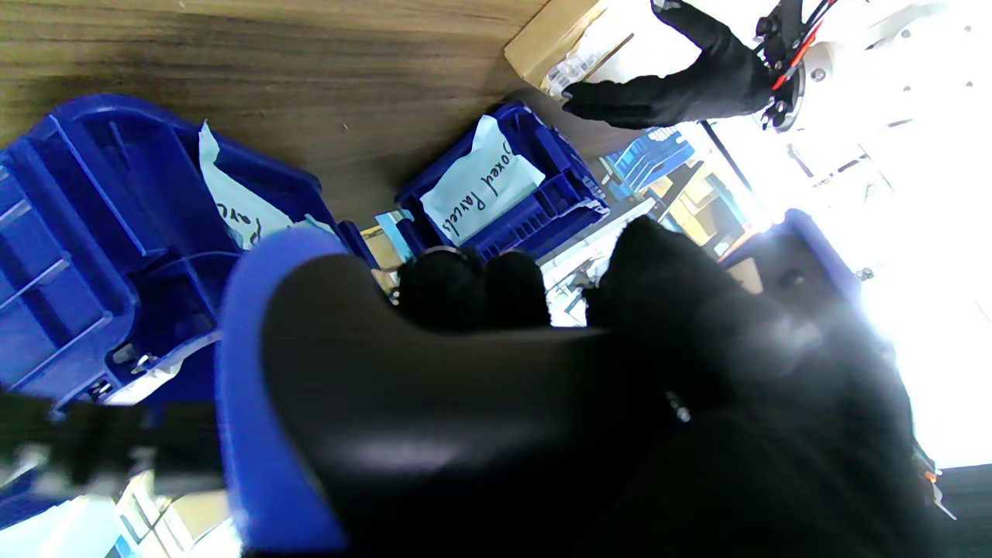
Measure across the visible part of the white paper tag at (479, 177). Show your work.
Physical size: about 12.6 cm
Endpoints: (431, 220), (511, 150)
Apparent size = sqrt((511 - 431)^2 + (220 - 150)^2) = 106 px
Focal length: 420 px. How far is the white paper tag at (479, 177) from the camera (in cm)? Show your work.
Depth = focal length * physical size / apparent size = 420 * 12.6 / 106 = 49.9 cm
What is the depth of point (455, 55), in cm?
36.2
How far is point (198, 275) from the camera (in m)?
0.19
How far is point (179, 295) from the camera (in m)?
0.19
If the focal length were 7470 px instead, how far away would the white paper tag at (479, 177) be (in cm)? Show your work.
Depth = focal length * physical size / apparent size = 7470 * 12.6 / 106 = 887.9 cm
